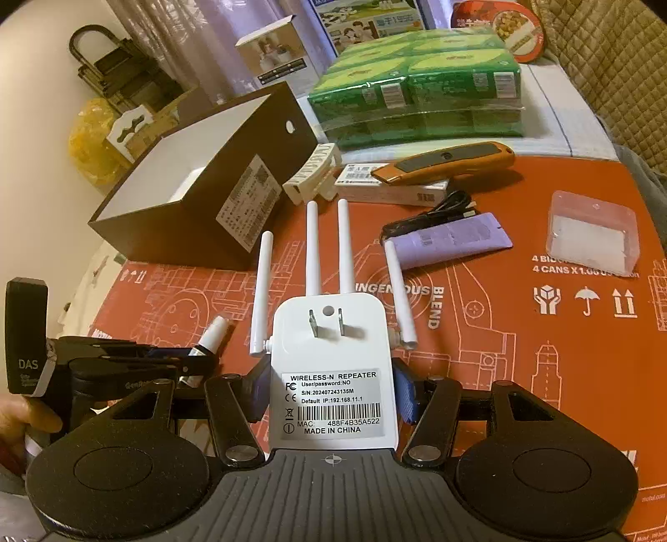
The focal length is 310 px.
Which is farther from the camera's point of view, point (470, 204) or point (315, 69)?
point (315, 69)

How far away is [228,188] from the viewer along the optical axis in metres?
0.31

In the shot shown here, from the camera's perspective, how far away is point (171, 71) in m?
1.49

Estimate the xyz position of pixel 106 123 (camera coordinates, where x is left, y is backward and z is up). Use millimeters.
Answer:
(1188, -1141, 867)

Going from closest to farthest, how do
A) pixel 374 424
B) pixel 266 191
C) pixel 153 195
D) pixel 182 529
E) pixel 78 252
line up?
pixel 182 529 < pixel 374 424 < pixel 266 191 < pixel 153 195 < pixel 78 252

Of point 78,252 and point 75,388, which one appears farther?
point 78,252

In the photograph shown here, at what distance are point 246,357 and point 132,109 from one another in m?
1.94

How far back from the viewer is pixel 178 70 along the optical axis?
148.7 centimetres

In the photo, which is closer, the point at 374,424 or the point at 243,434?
the point at 243,434

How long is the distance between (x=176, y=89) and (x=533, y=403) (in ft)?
7.70

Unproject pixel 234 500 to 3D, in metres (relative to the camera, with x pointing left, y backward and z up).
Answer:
(0.017, -0.043, -0.037)

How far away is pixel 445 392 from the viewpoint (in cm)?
8.4

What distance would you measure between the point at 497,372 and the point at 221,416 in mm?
189

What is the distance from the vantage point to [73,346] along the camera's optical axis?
0.652ft

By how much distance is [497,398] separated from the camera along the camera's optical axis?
0.07 metres

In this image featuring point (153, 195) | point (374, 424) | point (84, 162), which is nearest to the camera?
point (374, 424)

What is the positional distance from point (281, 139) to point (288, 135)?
18 millimetres

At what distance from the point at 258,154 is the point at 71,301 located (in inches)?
66.49

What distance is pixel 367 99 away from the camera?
1.067 feet

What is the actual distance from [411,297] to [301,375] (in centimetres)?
15.5

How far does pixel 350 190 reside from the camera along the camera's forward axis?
1.099 feet

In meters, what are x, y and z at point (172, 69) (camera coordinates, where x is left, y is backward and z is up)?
(1.056, -1.477, 1.448)

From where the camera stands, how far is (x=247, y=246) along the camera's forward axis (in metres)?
0.35
